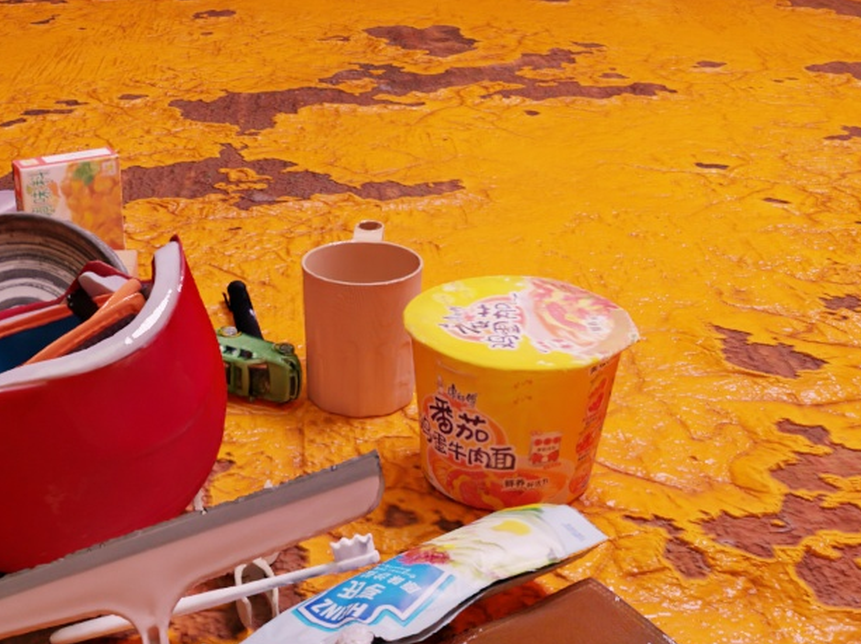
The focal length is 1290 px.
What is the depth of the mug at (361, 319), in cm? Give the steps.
Endpoints: (361, 221), (361, 417)
Physical span ~ 14.2 cm
Span in the image = 417 - 221 = 196 px
Depth = focal length * physical span / span in the image = 1290 * 14.2 / 196 = 93.5 cm
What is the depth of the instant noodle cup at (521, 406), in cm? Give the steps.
Endpoints: (404, 326), (637, 327)
Physical span ~ 14.6 cm
Span in the image = sqrt((637 - 404)**2 + (327 - 326)**2) = 233 px
Depth = focal length * physical span / span in the image = 1290 * 14.6 / 233 = 80.8 cm
